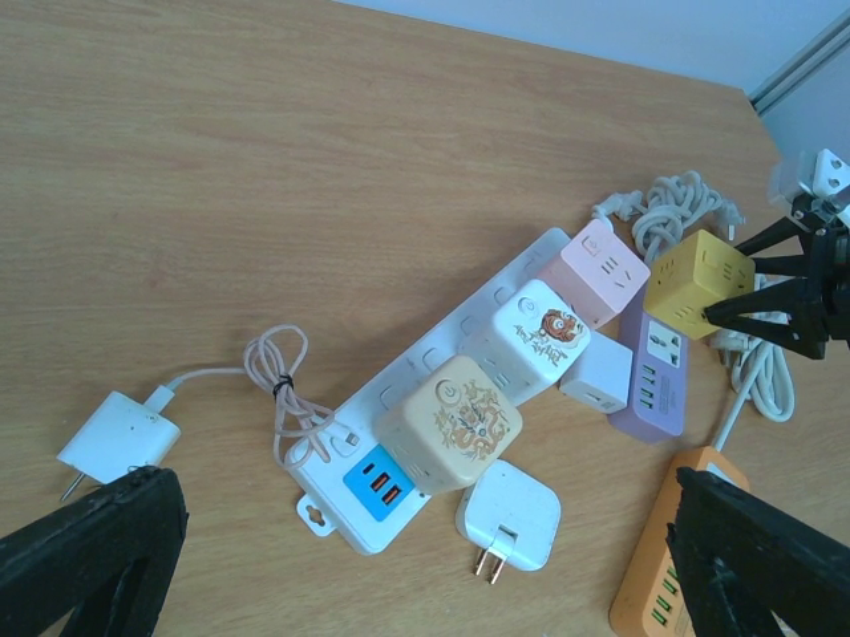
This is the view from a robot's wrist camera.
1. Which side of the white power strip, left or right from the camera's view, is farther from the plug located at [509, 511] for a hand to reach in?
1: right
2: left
2
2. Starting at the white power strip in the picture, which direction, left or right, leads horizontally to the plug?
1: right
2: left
1
